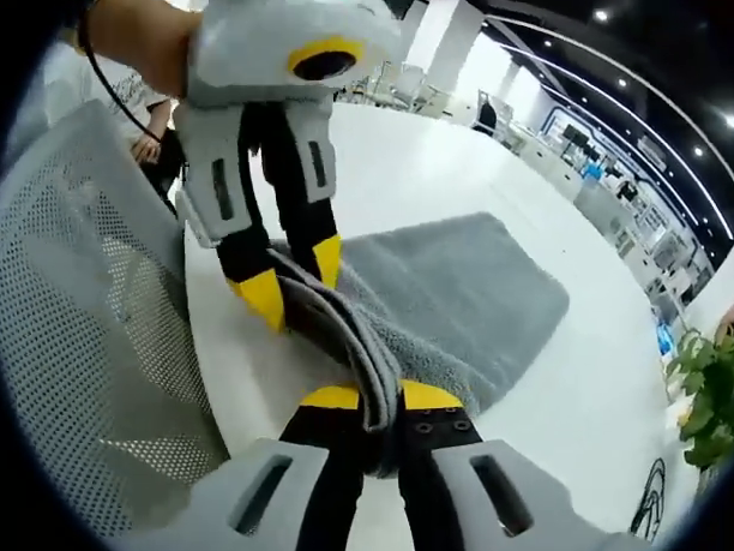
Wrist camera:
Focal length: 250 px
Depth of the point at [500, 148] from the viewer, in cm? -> 88.7 centimetres
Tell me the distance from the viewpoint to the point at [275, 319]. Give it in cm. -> 13.1 centimetres
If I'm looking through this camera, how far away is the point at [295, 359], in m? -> 0.167 metres
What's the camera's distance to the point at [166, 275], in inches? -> 6.5 inches
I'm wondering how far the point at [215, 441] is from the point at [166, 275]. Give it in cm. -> 13.8 centimetres
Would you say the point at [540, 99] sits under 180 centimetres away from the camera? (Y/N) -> N
